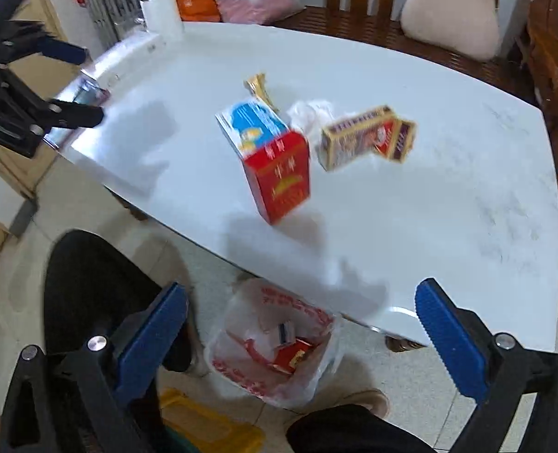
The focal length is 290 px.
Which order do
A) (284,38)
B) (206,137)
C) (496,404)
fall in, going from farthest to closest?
(284,38)
(206,137)
(496,404)

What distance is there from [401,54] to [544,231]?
39.4 cm

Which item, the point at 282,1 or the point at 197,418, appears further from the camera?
the point at 282,1

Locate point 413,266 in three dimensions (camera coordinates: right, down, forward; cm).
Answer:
(12.7, 4.1, 25.0)

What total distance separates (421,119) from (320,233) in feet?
0.73

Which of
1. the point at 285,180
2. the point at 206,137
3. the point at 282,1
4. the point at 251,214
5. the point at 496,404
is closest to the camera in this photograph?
the point at 496,404

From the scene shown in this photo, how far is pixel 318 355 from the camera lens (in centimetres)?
50.9

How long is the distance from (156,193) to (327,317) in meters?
0.39

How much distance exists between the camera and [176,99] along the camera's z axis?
41.2 centimetres

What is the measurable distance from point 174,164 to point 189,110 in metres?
0.11

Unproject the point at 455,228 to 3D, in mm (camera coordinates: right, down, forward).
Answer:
(185, 5, 260)

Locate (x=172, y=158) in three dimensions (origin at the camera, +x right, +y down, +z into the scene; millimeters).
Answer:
(-142, -87, 349)

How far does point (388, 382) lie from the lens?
2.052ft

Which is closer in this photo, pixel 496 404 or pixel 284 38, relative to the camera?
pixel 496 404

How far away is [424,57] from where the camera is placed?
781 millimetres

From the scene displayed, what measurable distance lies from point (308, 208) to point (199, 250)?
63.9 centimetres

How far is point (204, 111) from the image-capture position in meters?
0.39

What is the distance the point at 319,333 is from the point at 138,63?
71.1 centimetres

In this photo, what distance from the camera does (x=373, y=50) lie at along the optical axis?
1.408 feet

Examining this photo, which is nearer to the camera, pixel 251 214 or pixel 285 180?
pixel 285 180

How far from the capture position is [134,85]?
1.506 feet

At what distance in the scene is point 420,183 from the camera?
0.29 m

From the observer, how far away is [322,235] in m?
0.28
